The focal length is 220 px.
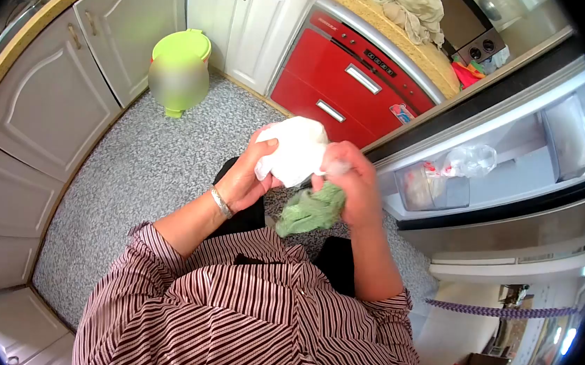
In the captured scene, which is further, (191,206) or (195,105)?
(195,105)

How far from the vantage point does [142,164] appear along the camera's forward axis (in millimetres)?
833

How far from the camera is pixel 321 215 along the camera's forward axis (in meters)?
0.28

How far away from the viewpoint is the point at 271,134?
32.2 centimetres

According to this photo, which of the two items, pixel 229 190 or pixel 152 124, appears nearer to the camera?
pixel 229 190

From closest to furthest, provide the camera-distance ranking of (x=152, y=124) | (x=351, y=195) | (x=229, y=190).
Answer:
(x=351, y=195), (x=229, y=190), (x=152, y=124)

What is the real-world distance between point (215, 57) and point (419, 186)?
3.564ft

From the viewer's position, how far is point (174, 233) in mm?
293

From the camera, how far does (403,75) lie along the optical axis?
59.5 cm

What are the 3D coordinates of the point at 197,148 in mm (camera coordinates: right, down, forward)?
(-450, -162, 943)

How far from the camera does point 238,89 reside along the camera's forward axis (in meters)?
1.08

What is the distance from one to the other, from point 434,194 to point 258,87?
36.28 inches

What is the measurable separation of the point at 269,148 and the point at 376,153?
0.32 m

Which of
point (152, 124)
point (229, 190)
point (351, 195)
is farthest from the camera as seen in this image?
point (152, 124)

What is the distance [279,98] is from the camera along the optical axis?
3.342 ft

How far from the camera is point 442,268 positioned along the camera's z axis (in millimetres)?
1313

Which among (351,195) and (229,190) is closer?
(351,195)

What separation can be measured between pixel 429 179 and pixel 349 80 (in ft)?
1.96

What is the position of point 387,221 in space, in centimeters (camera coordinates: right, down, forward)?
(59.5, 24.1, 124.4)

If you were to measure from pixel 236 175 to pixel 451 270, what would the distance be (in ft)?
6.14

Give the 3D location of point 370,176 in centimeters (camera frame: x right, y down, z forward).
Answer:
(10.3, -0.8, 27.0)

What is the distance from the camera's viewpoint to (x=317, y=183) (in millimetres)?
293

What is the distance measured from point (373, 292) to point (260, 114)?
1.01 m
